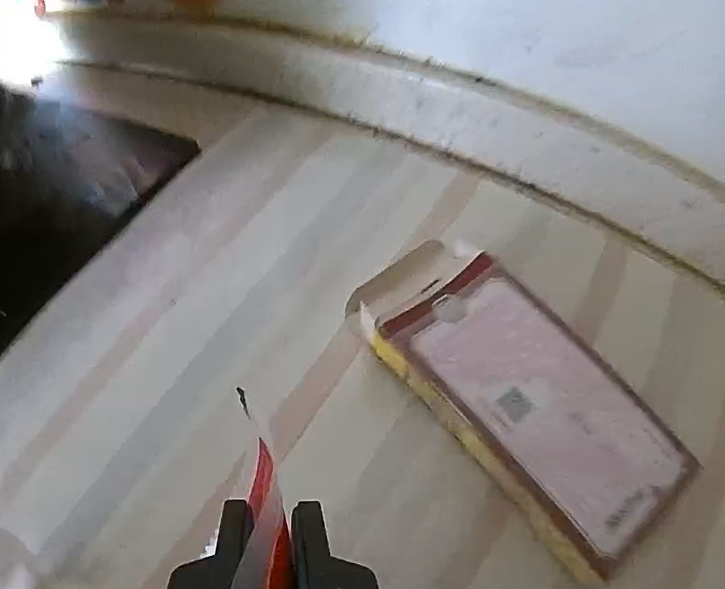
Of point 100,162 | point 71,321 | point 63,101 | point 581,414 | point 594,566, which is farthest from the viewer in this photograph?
point 63,101

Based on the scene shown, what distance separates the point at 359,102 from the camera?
310 mm

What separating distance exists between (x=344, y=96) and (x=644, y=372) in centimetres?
21.6

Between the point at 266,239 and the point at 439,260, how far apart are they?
0.288ft

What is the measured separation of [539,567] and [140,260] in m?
0.231

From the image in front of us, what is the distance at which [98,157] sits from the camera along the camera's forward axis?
32.4 cm

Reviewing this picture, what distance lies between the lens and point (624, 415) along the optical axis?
7.30 inches

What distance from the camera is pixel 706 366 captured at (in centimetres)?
21.8

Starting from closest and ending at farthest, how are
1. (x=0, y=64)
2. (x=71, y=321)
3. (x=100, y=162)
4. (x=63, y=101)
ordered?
(x=71, y=321)
(x=100, y=162)
(x=63, y=101)
(x=0, y=64)

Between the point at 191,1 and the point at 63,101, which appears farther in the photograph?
the point at 63,101

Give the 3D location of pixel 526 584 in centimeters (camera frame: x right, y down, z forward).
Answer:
(6.1, 9.7, 17.2)

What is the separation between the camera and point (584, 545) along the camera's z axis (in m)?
0.160

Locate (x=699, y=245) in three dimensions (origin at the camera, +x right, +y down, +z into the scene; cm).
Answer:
(16.6, -3.0, 24.0)

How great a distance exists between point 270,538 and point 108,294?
0.202m

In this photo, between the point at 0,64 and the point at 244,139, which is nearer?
the point at 244,139

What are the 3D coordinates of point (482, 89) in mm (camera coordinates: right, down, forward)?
(62, -103, 264)

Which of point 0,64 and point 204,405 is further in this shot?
point 0,64

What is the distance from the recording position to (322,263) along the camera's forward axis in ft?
0.852

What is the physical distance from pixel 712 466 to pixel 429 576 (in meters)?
0.128

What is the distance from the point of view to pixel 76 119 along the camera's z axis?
0.359 m

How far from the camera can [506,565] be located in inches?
6.94

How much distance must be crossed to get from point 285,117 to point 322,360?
0.568 feet

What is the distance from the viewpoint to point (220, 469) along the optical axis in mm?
202
